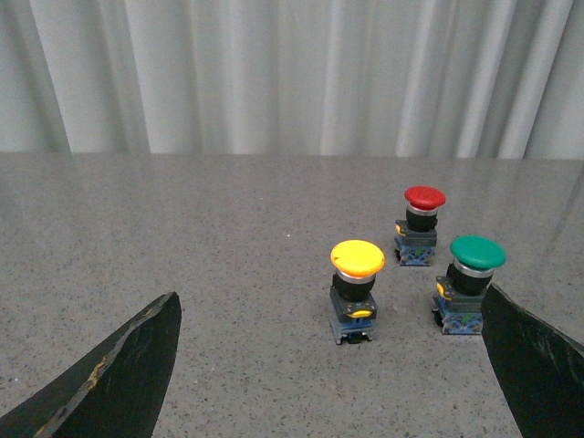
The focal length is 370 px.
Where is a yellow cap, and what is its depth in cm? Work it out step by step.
Location: (359, 259)
Opposite edges: (330, 258), (384, 258)
Apparent size = 384 - 330 = 54 px
Physical size ≈ 3.8 cm
Depth = focal length × physical size / apparent size = 370 × 3.8 / 54 = 26.0 cm
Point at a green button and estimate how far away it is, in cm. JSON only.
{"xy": [475, 251], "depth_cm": 27.0}
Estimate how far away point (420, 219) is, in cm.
35.2
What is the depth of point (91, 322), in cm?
30.3
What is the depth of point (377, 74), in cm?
62.7
